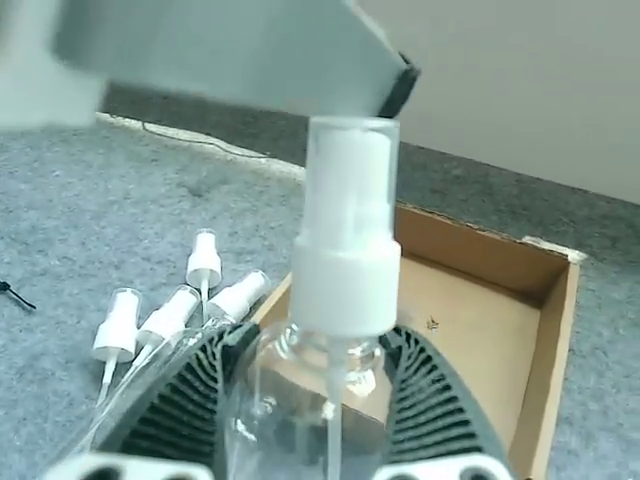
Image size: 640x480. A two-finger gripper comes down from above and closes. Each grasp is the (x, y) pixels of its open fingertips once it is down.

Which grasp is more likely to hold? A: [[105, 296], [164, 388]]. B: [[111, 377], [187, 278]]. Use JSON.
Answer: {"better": "A", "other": "too_narrow"}

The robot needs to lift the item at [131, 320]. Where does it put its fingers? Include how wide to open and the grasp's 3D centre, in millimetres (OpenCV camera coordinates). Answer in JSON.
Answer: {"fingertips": [[106, 306], [204, 336]], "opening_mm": 70, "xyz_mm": [-110, 50, 282]}

